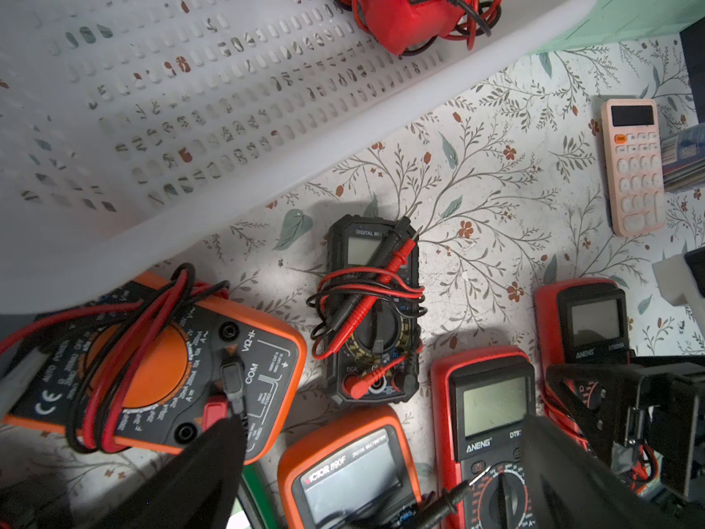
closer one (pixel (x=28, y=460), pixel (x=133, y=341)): Pixel (x=133, y=341).
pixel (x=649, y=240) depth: 0.319 m.
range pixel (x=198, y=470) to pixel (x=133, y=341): 0.091 m.
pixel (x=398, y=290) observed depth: 0.192 m.
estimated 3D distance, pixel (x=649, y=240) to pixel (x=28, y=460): 0.558 m.
